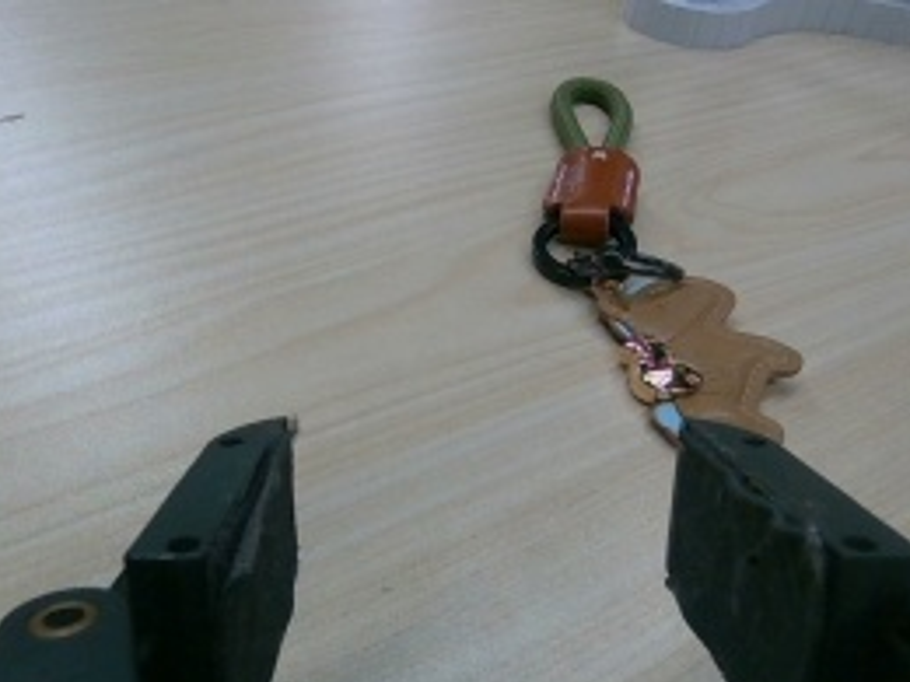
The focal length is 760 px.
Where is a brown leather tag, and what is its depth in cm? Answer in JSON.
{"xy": [673, 313], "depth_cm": 18.3}
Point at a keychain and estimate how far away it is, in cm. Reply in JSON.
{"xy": [705, 368], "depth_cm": 17.1}
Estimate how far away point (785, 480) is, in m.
0.081
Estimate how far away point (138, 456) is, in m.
0.150
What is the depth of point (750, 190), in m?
0.239
